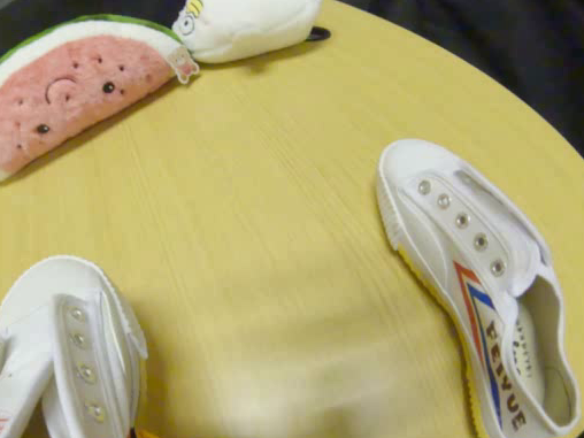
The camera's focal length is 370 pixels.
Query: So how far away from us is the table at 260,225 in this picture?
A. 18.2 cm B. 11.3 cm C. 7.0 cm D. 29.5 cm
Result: D
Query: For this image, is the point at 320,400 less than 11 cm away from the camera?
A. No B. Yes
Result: A
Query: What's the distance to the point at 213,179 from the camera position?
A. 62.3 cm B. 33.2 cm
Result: B
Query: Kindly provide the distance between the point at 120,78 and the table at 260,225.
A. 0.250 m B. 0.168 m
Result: A
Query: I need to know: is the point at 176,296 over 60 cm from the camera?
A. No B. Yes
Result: A
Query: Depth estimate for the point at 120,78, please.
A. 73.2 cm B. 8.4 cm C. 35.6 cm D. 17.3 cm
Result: C
